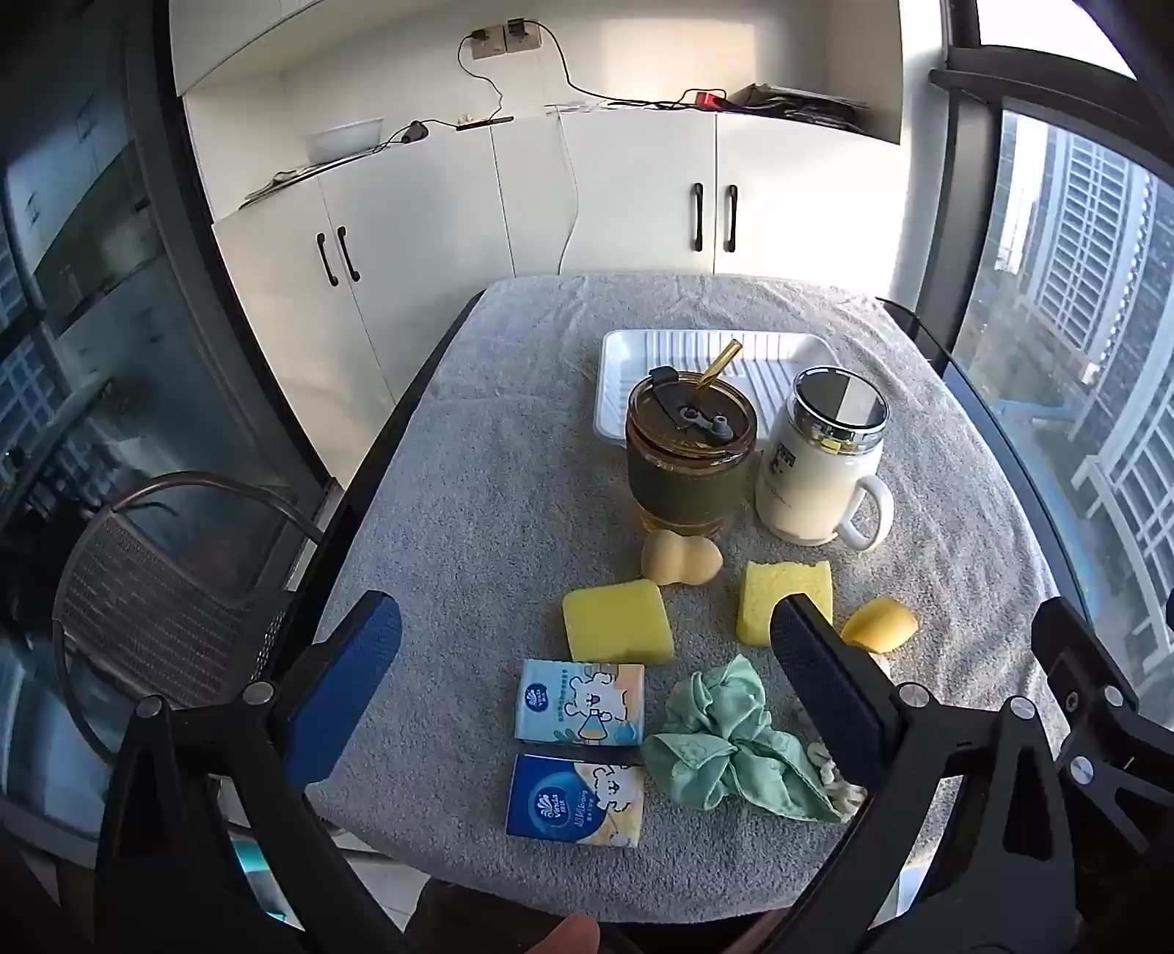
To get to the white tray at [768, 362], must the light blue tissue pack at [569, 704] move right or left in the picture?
Right.
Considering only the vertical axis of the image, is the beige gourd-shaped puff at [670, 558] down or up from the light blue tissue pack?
Up.
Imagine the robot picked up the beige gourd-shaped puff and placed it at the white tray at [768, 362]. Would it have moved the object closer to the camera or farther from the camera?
Farther.
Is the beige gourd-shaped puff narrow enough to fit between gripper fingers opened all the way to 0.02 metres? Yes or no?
No.
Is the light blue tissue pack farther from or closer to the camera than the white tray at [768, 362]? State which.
Closer.
